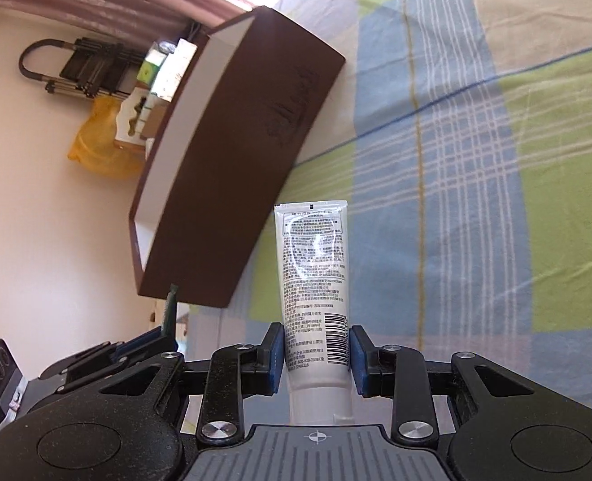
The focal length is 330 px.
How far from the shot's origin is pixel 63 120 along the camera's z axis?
1420 mm

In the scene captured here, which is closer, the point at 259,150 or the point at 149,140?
the point at 259,150

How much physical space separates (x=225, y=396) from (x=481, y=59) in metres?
0.265

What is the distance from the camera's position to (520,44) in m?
0.171

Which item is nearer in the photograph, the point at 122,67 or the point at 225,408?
the point at 225,408

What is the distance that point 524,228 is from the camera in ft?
0.519

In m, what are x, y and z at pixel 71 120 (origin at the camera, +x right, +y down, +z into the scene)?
(-1.238, -0.665, 1.451)

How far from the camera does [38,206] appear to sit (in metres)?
1.334

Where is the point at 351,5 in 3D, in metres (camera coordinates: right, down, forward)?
(0.066, -0.306, 0.352)

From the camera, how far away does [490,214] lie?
0.178 m

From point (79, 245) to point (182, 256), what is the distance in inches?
58.87

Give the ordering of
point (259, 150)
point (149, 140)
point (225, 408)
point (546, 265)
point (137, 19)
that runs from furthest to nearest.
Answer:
point (137, 19) → point (149, 140) → point (259, 150) → point (546, 265) → point (225, 408)

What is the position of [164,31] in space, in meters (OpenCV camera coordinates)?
(-0.775, -1.209, 1.553)

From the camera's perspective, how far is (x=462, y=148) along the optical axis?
0.203 metres

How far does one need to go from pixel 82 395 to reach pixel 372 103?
0.303 metres

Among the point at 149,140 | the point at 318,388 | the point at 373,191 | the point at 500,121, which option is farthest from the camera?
the point at 149,140

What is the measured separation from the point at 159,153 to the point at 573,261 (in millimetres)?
556

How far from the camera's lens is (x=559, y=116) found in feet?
0.479

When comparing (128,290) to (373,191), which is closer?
(373,191)

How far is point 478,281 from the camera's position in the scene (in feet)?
0.575

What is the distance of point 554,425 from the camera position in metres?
0.045

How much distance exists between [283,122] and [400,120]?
0.438ft

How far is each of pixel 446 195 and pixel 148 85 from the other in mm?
1594
